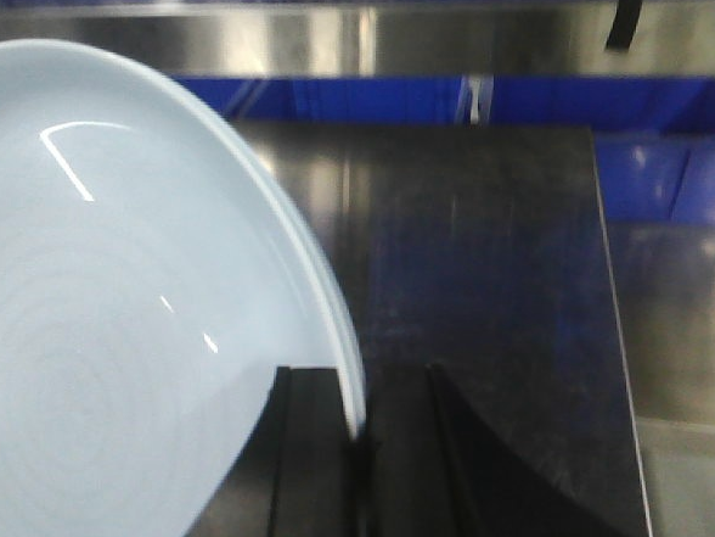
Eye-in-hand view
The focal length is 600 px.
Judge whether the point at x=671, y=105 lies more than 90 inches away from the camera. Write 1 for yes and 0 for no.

0

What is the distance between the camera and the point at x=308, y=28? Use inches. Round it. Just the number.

20

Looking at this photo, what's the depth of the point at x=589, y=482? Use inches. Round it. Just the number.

11

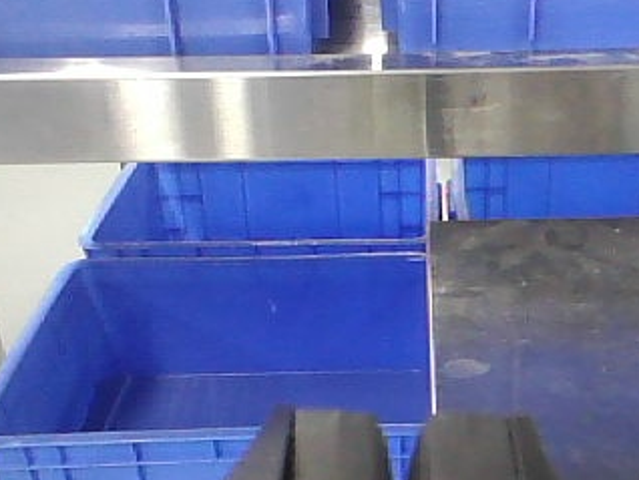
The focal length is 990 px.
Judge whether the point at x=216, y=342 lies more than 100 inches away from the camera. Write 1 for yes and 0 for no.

0

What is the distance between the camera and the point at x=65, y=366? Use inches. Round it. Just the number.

44

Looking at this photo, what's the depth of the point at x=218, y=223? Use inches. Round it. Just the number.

61

